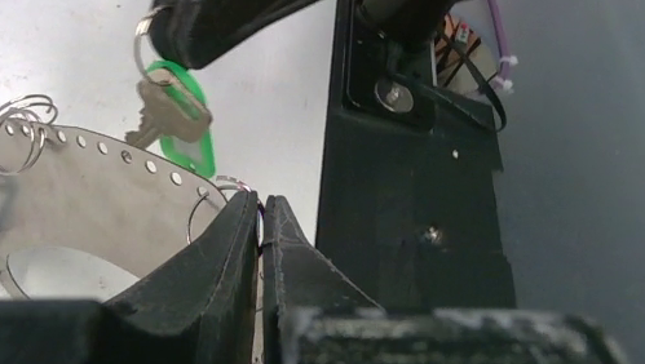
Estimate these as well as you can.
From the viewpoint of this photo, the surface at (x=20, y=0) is 327 mm away.
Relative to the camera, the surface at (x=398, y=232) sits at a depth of 351 mm.
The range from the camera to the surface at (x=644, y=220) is 449 mm.
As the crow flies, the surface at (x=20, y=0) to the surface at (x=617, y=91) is 507 mm.
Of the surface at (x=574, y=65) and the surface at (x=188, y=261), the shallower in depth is the surface at (x=188, y=261).
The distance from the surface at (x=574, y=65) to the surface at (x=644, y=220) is 161 mm.
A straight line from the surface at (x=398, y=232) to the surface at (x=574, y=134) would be 214 mm long.
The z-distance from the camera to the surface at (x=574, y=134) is 473 mm.
